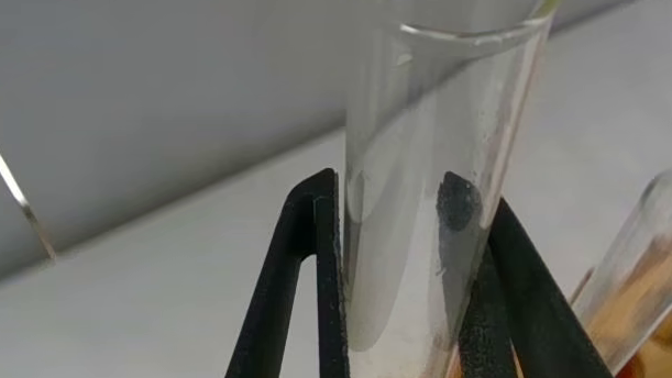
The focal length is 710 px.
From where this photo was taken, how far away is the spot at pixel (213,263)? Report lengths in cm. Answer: 36.0
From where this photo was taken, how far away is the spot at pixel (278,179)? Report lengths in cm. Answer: 39.3
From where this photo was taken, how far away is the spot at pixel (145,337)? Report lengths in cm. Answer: 33.4
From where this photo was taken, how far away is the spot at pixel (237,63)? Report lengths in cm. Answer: 35.1
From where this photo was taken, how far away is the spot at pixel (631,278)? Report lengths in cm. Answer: 24.7
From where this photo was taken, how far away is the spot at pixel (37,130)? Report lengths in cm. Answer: 31.7
